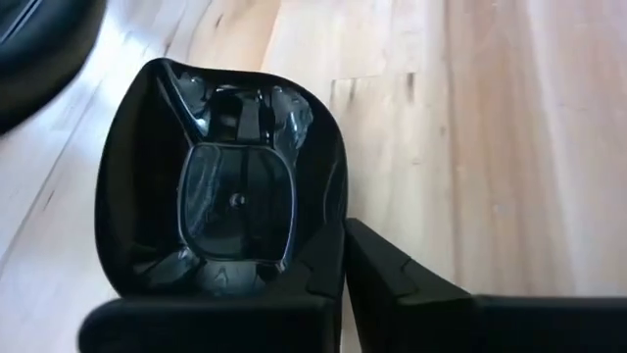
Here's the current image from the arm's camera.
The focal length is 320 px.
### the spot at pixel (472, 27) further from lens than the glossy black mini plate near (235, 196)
Yes

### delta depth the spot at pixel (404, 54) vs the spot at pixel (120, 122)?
Approximately 2.5cm

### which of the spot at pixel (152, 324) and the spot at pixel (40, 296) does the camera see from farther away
The spot at pixel (40, 296)

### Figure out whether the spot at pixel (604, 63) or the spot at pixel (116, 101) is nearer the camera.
The spot at pixel (604, 63)

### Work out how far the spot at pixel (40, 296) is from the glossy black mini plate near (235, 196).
Approximately 11.6cm

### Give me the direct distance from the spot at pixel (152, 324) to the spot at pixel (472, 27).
Approximately 16.5cm

